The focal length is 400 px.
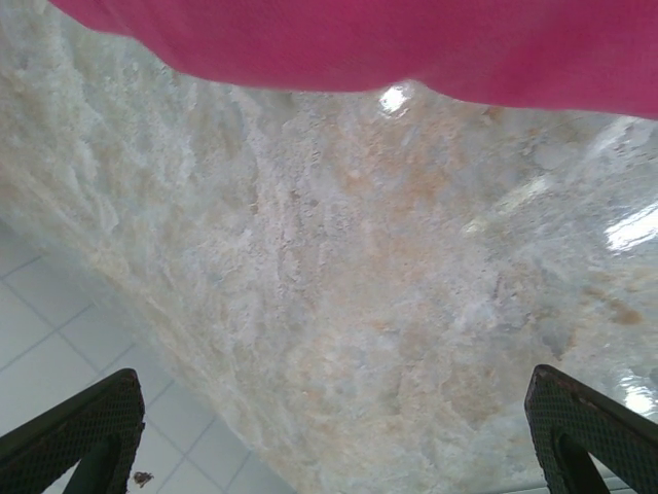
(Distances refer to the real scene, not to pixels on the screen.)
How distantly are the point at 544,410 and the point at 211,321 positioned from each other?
0.308 meters

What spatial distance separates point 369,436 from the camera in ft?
1.123

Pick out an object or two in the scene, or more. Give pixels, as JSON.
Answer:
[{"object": "pants", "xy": [411, 41]}]

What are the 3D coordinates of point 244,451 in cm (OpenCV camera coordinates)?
(-10.7, 25.5, 51.0)

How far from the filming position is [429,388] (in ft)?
0.928

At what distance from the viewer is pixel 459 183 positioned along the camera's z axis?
201 millimetres

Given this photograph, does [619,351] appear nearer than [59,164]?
Yes

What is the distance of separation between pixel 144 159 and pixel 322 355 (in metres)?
0.196

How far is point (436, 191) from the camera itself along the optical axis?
20.8cm

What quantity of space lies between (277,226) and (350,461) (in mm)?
246

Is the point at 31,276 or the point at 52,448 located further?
the point at 31,276

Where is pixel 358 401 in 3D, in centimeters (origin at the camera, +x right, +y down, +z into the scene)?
(2.5, 12.2, 32.4)

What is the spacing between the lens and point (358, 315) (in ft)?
0.907

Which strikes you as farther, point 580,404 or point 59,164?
point 59,164

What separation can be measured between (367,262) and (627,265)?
0.132 meters

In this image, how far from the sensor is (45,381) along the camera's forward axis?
42.8cm

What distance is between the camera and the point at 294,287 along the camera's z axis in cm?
28.8

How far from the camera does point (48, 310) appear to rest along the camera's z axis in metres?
0.464
